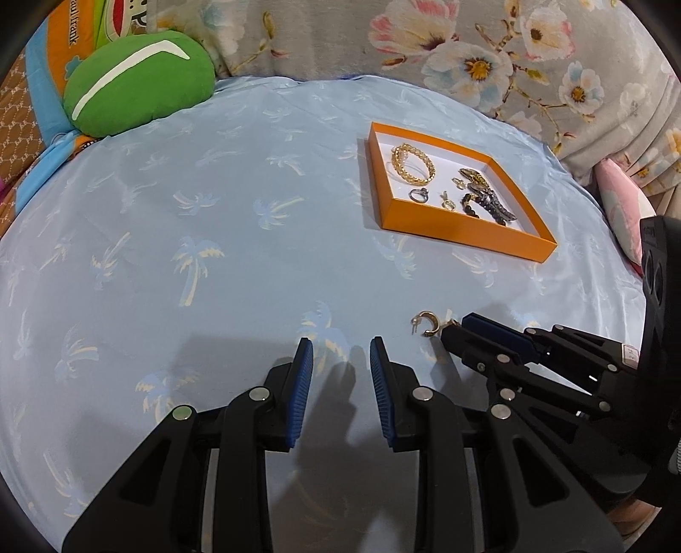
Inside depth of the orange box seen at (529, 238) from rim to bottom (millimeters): 31
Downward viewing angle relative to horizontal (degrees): 51
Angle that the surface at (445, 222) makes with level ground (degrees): 90
